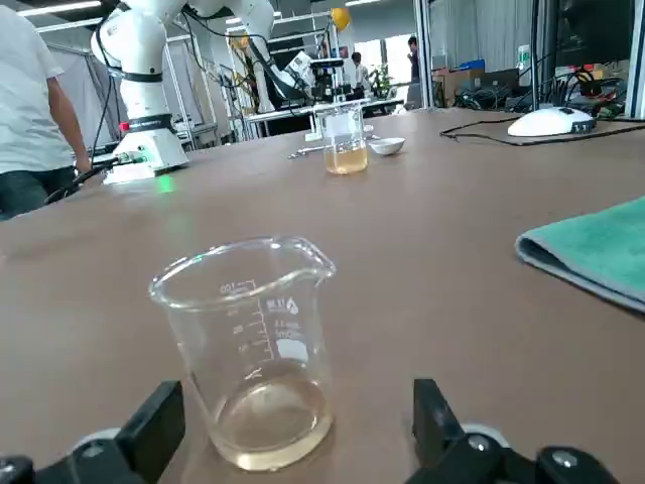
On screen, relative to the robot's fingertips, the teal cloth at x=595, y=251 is higher.
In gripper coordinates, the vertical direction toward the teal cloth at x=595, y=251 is up.
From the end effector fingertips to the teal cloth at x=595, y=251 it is 19.5 centimeters.
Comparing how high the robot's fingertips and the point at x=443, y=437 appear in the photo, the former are higher.
